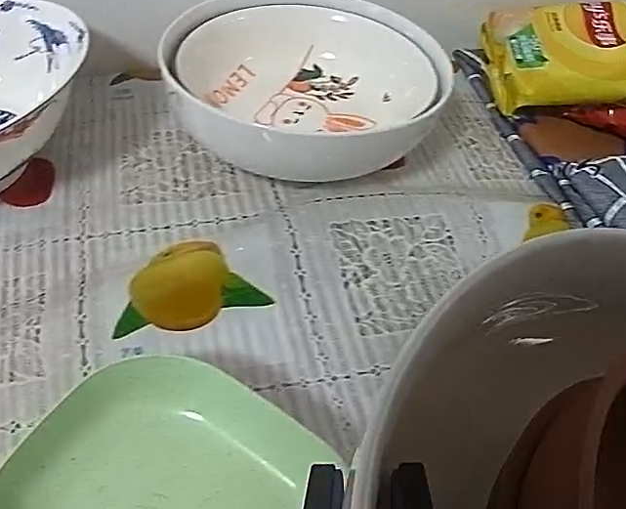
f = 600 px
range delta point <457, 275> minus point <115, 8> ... -0.062 metres.
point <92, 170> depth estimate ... 0.381 metres.
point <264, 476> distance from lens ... 0.245 metres.
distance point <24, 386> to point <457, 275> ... 0.256 metres.
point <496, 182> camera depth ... 0.425 metres.
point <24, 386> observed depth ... 0.276 metres.
